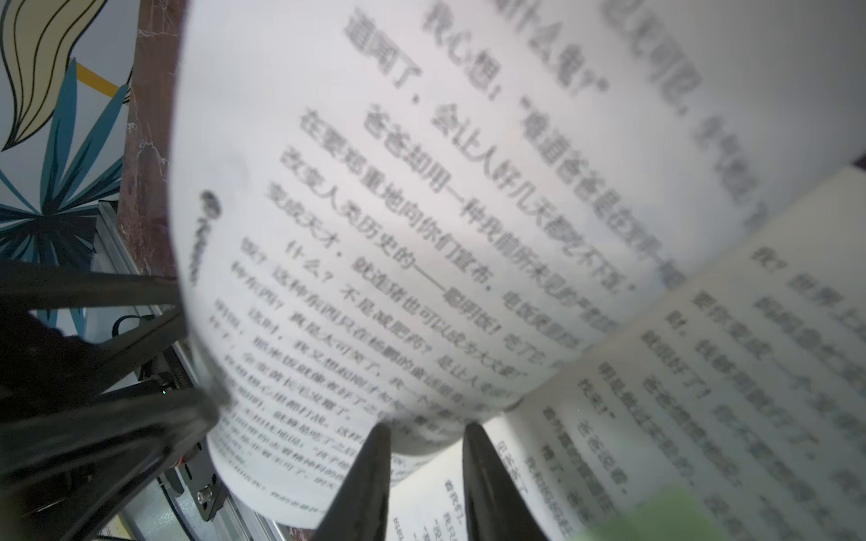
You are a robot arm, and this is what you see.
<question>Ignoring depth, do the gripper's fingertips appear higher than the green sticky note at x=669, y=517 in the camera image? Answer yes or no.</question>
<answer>Yes.</answer>
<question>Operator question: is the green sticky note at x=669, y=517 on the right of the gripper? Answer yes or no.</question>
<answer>Yes.</answer>
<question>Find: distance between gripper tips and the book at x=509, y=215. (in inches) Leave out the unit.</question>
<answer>2.9</answer>
